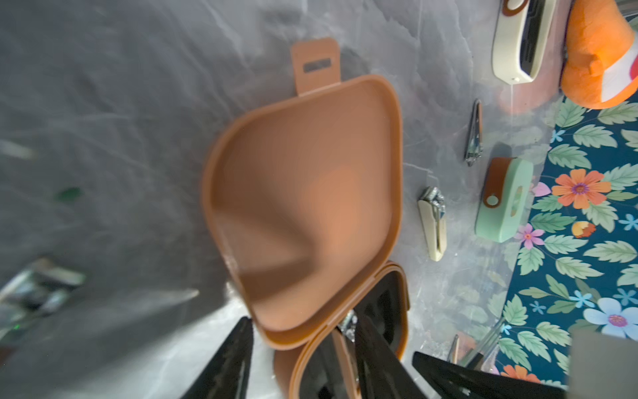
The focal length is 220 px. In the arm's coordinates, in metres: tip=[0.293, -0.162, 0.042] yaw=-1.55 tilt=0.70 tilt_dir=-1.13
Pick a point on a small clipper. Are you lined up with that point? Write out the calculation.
Small clipper: at (430, 201)
Spot straight below the gripper: (273, 292)
Gap right in the picture ≈ 0.146 m
Gap up in the picture ≈ 0.029 m
Picture right, in the arm's axes = (cos(yaw), sin(yaw)) = (cos(-1.55), sin(-1.55)) = (0.021, -1.000)
Picture up, in the arm's axes = (-sin(yaw), cos(yaw)) = (1.000, 0.021)
Move = gap right × picture right + gap up × picture up = 0.146 × (0.021, -1.000) + 0.029 × (1.000, 0.021) = (0.032, -0.145) m
Target = tip + move = (0.293, -0.162) + (0.032, -0.145) = (0.325, -0.307) m
Length of the move = √(0.032² + (-0.145)²) = 0.148 m
Lined up (within 0.02 m)? 0.148 ≥ 0.02, so no
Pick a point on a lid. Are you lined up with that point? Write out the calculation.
Lid: at (302, 179)
Spot straight below the gripper: (273, 292)
Gap right in the picture ≈ 0.013 m
Gap up in the picture ≈ 0.057 m
Picture right, in the arm's axes = (cos(yaw), sin(yaw)) = (cos(-1.55), sin(-1.55)) = (0.021, -1.000)
Picture up, in the arm's axes = (-sin(yaw), cos(yaw)) = (1.000, 0.021)
Move = gap right × picture right + gap up × picture up = 0.013 × (0.021, -1.000) + 0.057 × (1.000, 0.021) = (0.057, -0.012) m
Target = tip + move = (0.293, -0.162) + (0.057, -0.012) = (0.350, -0.174) m
Length of the move = √(0.057² + (-0.012)²) = 0.058 m
Lined up (within 0.02 m)? 0.058 ≥ 0.02, so no
